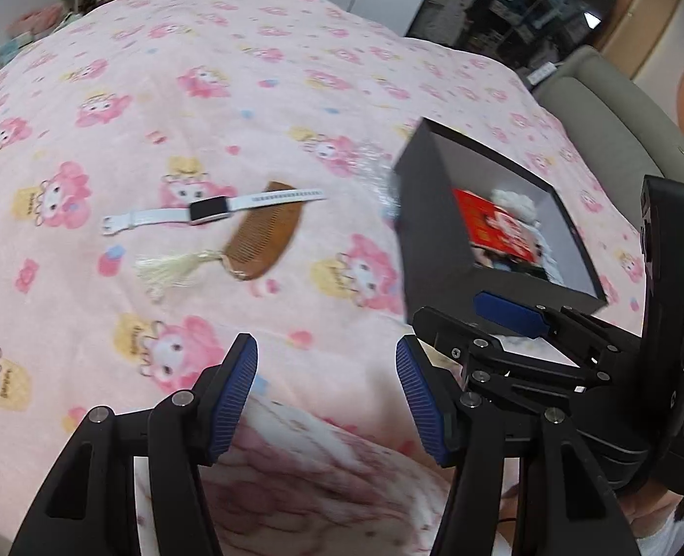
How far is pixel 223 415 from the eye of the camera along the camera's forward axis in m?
0.076

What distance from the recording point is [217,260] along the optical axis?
25.3 centimetres

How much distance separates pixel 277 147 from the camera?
34.7 centimetres

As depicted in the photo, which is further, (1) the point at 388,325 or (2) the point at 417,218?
(2) the point at 417,218

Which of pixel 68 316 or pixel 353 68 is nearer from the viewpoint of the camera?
pixel 68 316

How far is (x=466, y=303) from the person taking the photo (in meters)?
0.274

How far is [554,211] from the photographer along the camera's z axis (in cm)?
42.9

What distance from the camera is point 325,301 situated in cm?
27.1

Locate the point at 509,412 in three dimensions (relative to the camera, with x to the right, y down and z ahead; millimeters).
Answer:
(51, 41, 74)

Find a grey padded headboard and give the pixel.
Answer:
(620, 124)

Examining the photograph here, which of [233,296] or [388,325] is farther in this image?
[388,325]

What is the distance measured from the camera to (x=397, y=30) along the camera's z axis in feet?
4.547

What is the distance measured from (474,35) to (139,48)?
6.658 ft

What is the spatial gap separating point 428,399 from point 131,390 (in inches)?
8.16

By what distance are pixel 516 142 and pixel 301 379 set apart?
844 millimetres

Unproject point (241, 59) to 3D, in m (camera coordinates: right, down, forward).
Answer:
(-0.179, -0.400, 0.426)

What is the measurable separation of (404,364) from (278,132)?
1.157 feet

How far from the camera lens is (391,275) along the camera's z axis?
1.049 ft
